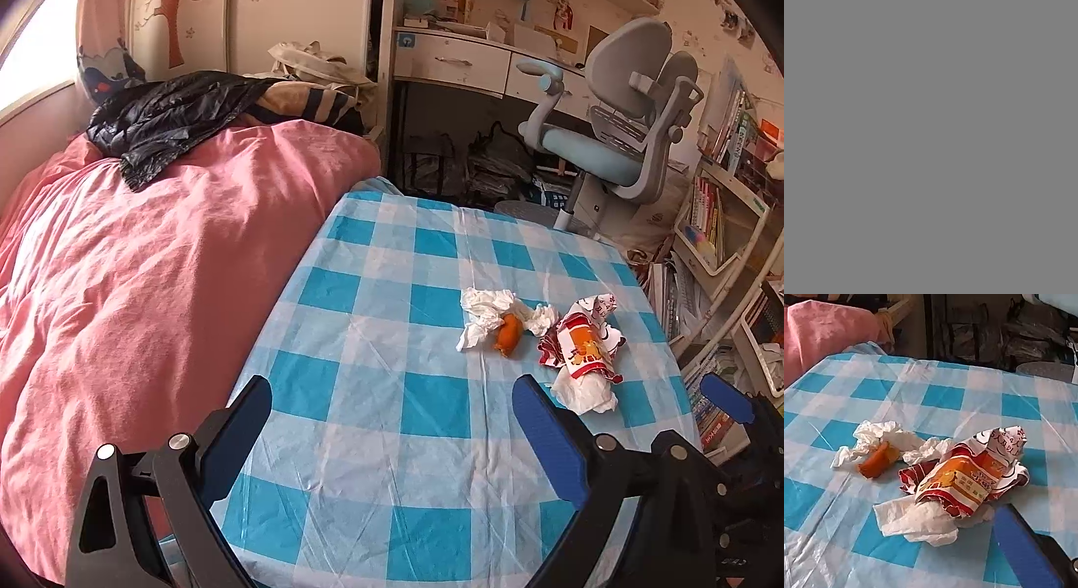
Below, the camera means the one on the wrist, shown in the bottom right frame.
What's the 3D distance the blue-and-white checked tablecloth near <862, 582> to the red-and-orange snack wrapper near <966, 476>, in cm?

Close to 12.1 cm.

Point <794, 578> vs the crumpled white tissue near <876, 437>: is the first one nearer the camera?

yes

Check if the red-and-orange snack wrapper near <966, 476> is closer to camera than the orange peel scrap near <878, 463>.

yes

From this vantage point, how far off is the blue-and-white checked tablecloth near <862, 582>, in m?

Somewhere near 0.191 m.

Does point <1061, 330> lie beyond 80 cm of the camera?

yes

